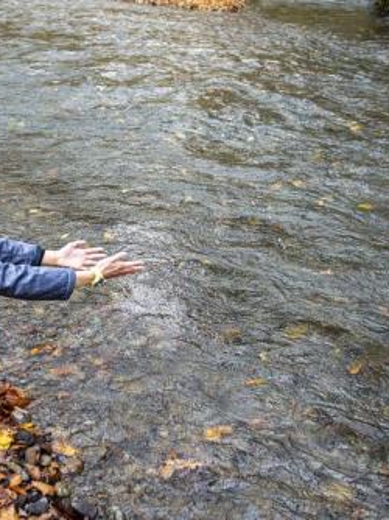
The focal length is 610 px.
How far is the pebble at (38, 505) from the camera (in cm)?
357.0
